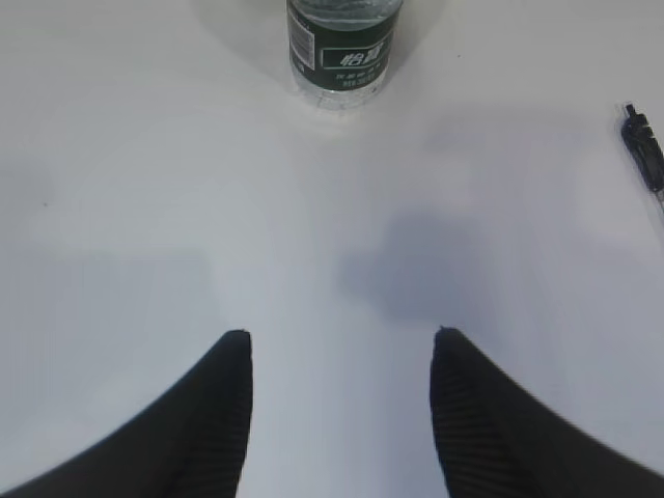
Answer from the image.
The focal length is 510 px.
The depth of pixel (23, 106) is 32.0 cm.
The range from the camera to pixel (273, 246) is 30.1 cm.
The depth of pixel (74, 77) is 32.7 cm.
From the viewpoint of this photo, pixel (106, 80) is 32.8 cm away.
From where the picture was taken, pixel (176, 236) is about 30.0 cm away.
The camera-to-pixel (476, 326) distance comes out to 29.2 cm.
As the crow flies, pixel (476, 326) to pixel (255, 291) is 12.8 cm.
